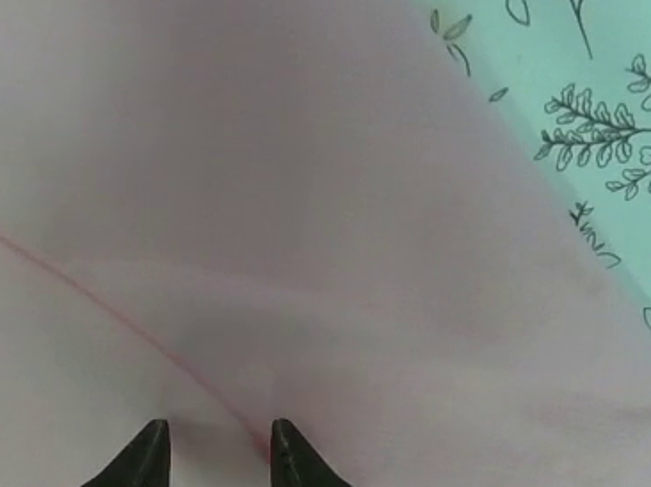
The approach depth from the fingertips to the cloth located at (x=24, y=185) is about 1 inch.
